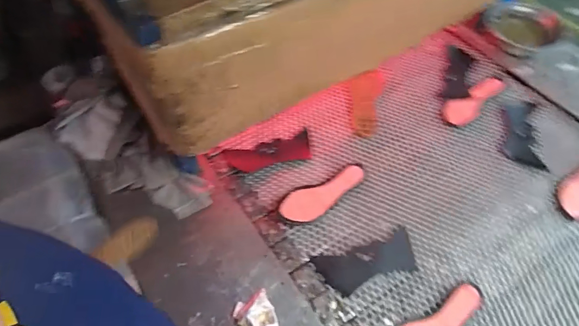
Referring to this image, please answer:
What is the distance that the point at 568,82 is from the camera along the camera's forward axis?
3.433 ft

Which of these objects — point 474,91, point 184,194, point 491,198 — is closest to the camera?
point 184,194

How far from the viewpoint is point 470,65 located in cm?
114.1

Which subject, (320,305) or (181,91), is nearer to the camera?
(181,91)

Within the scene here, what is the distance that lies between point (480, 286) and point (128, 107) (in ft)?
2.662

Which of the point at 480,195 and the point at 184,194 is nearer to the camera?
the point at 184,194

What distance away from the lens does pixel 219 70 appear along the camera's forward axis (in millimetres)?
643

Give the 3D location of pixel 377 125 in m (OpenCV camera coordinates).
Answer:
(0.217, -0.092, 0.981)

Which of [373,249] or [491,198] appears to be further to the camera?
[491,198]

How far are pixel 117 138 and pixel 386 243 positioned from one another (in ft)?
1.997

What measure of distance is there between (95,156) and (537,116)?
3.509 ft

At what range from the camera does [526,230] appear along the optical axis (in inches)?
33.72

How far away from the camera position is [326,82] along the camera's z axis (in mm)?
828

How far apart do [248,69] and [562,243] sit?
0.736 m

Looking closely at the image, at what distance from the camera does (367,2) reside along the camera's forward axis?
0.740 meters

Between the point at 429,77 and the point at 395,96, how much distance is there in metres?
0.121

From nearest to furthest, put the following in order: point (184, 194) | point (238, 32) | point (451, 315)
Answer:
point (238, 32) → point (451, 315) → point (184, 194)

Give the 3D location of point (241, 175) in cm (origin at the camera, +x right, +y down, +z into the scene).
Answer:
(-10.8, 2.9, 88.4)

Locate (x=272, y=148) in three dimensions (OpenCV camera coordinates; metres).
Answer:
(-0.040, -0.034, 0.930)

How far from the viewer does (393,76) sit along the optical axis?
1044 millimetres

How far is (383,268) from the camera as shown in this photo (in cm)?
78.6

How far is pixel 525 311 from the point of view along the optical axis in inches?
29.85

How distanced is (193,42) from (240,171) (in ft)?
1.212
